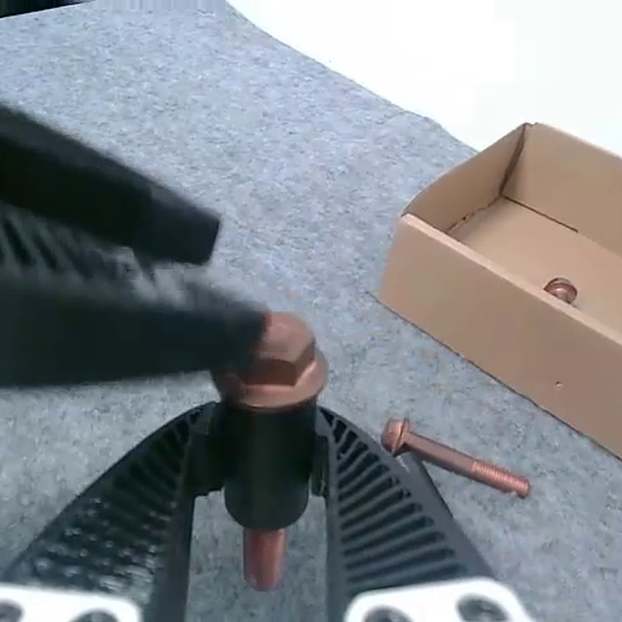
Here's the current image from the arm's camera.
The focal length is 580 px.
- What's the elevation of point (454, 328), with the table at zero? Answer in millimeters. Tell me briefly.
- It's 16 mm up.
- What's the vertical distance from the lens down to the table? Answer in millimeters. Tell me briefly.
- The camera is at 258 mm.
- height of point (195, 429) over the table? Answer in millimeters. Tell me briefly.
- Its height is 159 mm.
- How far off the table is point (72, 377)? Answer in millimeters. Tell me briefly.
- Its height is 190 mm.
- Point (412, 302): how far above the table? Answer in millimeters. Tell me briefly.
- Its height is 16 mm.
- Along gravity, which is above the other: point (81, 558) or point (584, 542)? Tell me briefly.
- It's point (81, 558).
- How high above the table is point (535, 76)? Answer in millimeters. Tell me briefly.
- It's 71 mm up.
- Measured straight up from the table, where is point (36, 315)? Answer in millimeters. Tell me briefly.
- Its height is 199 mm.
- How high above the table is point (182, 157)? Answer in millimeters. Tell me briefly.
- It's 0 mm up.
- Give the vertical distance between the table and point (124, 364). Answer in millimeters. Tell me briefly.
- Its height is 188 mm.
